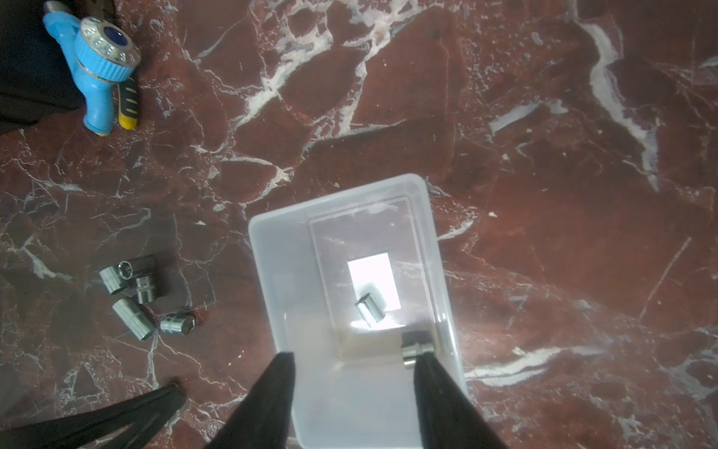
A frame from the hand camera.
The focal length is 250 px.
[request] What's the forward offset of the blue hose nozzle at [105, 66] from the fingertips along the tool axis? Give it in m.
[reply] Roughly 0.180 meters
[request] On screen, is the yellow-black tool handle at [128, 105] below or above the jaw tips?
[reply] Above
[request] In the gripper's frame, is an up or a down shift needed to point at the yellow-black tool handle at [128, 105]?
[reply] Up
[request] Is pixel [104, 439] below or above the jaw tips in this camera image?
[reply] Below
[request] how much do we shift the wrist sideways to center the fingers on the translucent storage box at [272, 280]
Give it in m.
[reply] Left 0.053 meters
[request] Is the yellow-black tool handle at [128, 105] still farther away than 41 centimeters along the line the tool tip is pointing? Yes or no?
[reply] No
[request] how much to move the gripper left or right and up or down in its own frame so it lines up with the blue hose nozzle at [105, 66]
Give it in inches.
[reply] Left 8.3 inches, up 4.0 inches
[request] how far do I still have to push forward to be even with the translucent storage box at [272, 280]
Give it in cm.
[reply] Roughly 6.9 centimeters
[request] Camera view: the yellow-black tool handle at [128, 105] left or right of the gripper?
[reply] Left
